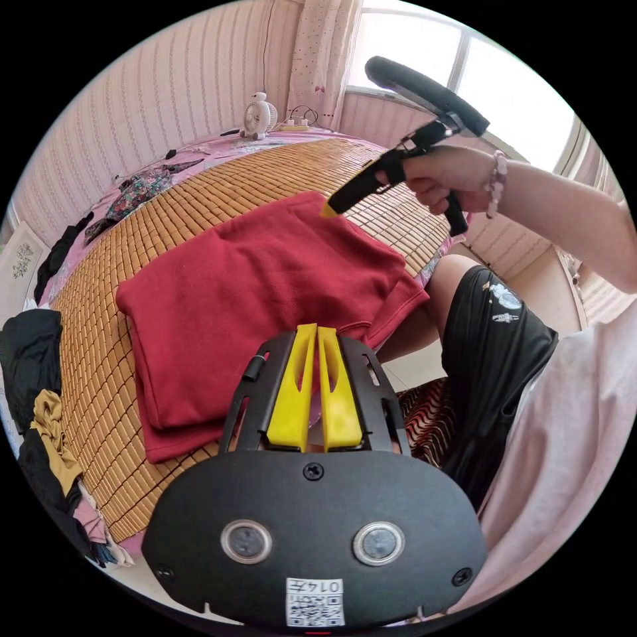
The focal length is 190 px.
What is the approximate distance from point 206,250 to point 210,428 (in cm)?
27.8

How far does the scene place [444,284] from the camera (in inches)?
13.80

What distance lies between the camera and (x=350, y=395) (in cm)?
7.8

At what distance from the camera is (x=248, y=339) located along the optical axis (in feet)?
0.776

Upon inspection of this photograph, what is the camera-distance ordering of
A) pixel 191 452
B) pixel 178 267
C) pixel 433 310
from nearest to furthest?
1. pixel 191 452
2. pixel 178 267
3. pixel 433 310

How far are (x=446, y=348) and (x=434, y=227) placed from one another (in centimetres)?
36.1

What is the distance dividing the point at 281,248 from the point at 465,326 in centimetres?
34.5

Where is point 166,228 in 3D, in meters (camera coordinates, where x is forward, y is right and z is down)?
(0.364, -0.421, -0.261)

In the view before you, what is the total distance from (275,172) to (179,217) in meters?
0.353

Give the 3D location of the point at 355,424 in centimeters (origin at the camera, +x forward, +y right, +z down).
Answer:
(6.6, 1.4, 3.9)

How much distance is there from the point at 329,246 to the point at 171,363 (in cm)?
29.7

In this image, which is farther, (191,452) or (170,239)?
(170,239)

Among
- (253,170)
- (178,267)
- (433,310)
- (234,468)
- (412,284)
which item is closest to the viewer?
(234,468)

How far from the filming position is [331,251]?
0.293m

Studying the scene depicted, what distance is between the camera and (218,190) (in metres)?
0.447

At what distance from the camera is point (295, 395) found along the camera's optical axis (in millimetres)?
76

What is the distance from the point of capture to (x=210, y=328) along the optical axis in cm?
23.1

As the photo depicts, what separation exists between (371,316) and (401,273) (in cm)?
9.4

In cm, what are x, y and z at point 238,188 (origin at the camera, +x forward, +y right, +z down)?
(45.0, -25.1, -41.7)

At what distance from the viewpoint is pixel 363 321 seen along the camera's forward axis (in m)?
0.256

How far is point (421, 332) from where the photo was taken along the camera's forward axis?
1.538ft

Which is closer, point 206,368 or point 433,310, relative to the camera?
point 206,368

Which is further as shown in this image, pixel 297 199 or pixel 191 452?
pixel 297 199
